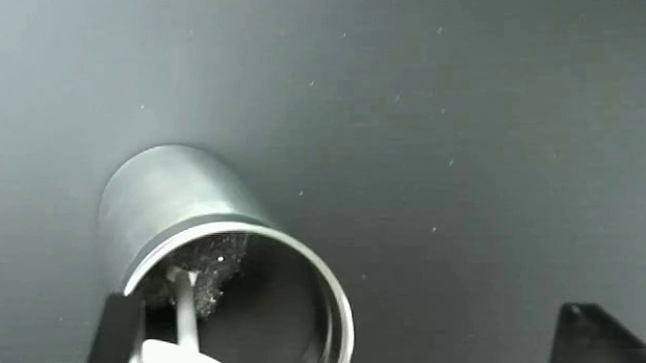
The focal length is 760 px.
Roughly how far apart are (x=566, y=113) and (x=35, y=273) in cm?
36.1

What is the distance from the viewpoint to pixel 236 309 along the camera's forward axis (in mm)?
484

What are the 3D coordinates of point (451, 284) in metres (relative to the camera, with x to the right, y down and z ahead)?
(0.086, 0.071, 0.534)

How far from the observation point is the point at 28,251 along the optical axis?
45.3 centimetres

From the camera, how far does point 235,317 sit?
484mm

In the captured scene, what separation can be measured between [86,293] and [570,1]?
0.361m

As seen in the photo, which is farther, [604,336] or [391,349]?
[391,349]

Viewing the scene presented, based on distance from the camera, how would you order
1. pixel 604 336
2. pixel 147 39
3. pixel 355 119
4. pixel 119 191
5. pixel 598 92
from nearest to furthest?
pixel 604 336
pixel 119 191
pixel 147 39
pixel 355 119
pixel 598 92

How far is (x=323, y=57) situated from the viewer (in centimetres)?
48.8

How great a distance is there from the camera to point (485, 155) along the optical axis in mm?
527

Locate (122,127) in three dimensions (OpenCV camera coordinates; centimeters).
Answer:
(-12.3, -3.4, 45.9)

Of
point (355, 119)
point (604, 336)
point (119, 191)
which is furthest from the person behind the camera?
point (355, 119)

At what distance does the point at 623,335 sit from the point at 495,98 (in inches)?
15.27

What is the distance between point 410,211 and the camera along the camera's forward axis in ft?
1.701

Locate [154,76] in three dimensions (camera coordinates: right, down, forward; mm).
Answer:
(-103, -64, 461)

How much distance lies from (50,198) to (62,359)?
10.6 cm

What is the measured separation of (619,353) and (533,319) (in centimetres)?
42.7

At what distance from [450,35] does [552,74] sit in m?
0.075

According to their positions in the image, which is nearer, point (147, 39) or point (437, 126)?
point (147, 39)

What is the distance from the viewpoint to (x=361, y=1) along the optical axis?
49.0cm

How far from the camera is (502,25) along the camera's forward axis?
518 mm

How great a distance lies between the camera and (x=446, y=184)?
1.714ft
